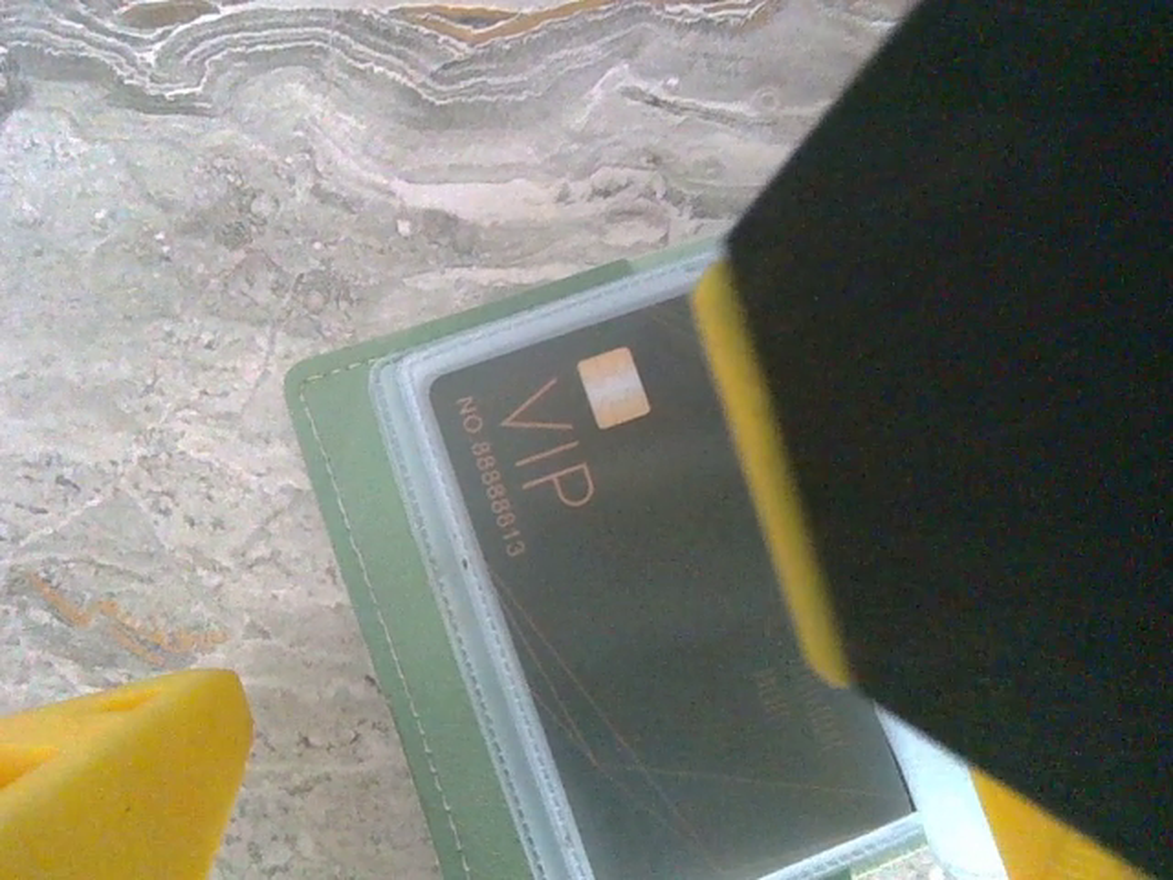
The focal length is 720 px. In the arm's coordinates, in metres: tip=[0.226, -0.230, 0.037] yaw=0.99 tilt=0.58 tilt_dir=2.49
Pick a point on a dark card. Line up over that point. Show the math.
Dark card: at (710, 761)
Spot straight below the gripper: (601, 690)
Error right in the picture ~ 0.016 m
Error up in the picture ~ -0.010 m
Picture right, in the arm's axes = (cos(yaw), sin(yaw)) = (cos(0.99), sin(0.99)) = (0.549, 0.836)
Picture up, in the arm's axes = (-sin(yaw), cos(yaw)) = (-0.836, 0.549)
Move = error right * picture right + error up * picture up = 0.016 * (0.549, 0.836) + (-0.010) * (-0.836, 0.549) = (0.017, 0.008) m
Goal = tip + move = (0.226, -0.230) + (0.017, 0.008) = (0.243, -0.222) m
Distance to move = sqrt(0.017**2 + 0.008**2) = 0.019 m
Lined up before moving (within 0.02 m)? 0.019 < 0.02, so yes
